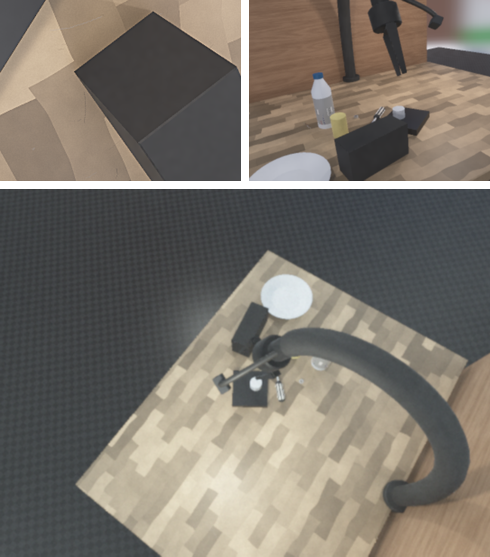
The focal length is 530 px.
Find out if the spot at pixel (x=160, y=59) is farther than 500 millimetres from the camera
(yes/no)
No
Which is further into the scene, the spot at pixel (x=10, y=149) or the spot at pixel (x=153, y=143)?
The spot at pixel (x=10, y=149)
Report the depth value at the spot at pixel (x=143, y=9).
331 millimetres
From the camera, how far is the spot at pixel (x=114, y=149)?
375 millimetres
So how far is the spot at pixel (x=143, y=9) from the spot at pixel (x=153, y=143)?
99 millimetres
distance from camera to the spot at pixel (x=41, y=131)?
339 millimetres
